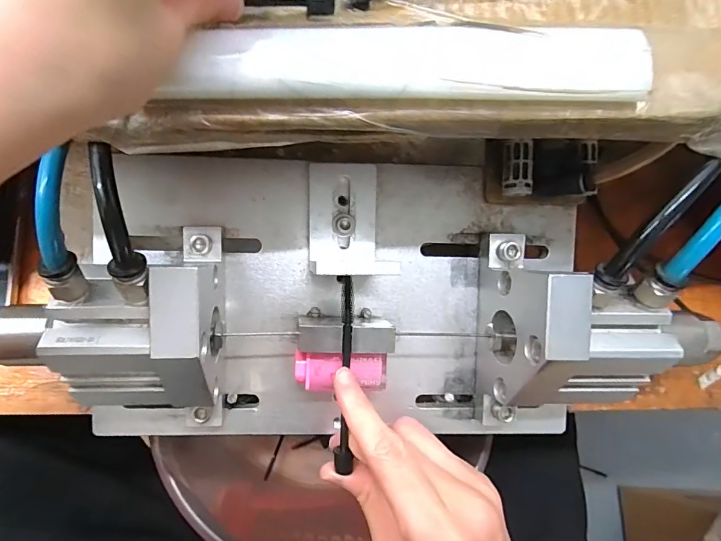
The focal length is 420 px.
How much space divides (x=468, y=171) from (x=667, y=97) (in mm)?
97

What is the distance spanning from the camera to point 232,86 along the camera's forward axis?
0.144 meters

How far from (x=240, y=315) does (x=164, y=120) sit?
0.117 metres

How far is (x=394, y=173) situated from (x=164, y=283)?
0.141 m

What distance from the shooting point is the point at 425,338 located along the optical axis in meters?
0.251

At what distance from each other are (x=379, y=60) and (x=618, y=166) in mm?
140

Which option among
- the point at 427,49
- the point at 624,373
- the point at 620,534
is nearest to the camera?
the point at 427,49

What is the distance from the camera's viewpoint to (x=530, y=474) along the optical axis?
1.416 ft

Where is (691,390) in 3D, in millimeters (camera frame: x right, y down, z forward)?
(214, 78, 298)

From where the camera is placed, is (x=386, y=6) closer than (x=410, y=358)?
Yes

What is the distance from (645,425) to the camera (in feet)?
4.042

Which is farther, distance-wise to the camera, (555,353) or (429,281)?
(429,281)

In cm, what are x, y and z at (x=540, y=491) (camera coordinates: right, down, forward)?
(17.1, 21.3, 42.5)

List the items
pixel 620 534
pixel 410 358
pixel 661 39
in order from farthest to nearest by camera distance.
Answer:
pixel 620 534
pixel 410 358
pixel 661 39

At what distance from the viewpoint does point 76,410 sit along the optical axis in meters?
0.241

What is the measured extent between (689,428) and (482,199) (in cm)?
127.7

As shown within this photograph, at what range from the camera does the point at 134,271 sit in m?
0.159

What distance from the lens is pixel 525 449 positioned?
1.450 ft

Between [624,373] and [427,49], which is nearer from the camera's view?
[427,49]

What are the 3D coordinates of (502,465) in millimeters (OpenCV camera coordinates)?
(140, 196, 438)

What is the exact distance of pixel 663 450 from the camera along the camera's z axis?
1.205 meters

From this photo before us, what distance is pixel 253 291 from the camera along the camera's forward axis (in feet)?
0.763
